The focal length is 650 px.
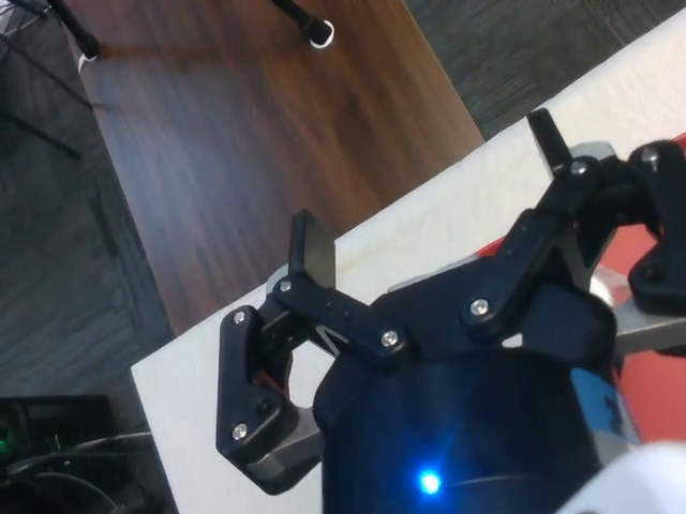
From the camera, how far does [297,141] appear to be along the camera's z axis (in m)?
0.713

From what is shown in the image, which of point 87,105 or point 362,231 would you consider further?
point 87,105

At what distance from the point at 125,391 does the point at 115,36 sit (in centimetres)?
110.1

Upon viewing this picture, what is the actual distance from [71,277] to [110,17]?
1156 mm

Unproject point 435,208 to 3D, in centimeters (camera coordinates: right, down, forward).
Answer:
(8.5, -5.7, 61.0)

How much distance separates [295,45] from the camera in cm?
72.5

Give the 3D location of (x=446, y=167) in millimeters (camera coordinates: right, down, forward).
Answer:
(99, -99, 639)

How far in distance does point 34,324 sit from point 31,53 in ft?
2.850

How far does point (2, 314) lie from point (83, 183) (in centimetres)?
45.7

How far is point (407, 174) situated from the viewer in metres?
0.655

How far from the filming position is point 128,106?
0.810 meters

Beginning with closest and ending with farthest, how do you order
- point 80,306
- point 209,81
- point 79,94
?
point 209,81 → point 80,306 → point 79,94

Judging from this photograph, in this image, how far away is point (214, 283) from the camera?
2.384ft

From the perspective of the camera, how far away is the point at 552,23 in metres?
1.382

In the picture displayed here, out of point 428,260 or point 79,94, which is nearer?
point 428,260

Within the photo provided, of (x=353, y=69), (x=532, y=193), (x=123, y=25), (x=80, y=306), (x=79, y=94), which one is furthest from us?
(x=79, y=94)

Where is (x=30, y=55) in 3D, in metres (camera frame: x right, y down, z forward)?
(-0.989, -0.673, 2.067)

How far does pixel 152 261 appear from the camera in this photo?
76.6cm

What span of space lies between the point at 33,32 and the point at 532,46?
5.145ft

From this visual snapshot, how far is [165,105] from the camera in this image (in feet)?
2.582

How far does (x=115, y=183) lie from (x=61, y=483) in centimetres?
81.2

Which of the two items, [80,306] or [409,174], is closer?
[409,174]

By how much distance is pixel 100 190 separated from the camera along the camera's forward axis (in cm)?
184.9
